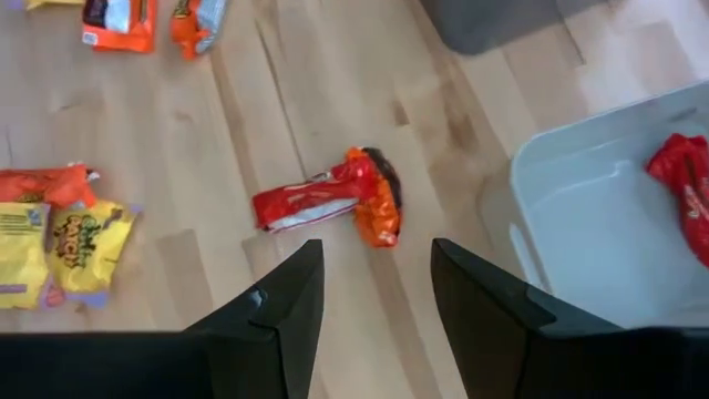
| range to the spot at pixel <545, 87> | 27 cm |
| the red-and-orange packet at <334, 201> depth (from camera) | 24 cm |
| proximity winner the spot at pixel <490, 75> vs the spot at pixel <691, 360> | The spot at pixel <691, 360> |
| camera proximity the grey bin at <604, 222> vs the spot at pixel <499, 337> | The spot at pixel <499, 337> |
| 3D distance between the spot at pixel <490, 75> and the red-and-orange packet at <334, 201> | 15 cm |
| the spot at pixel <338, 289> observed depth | 25 cm |
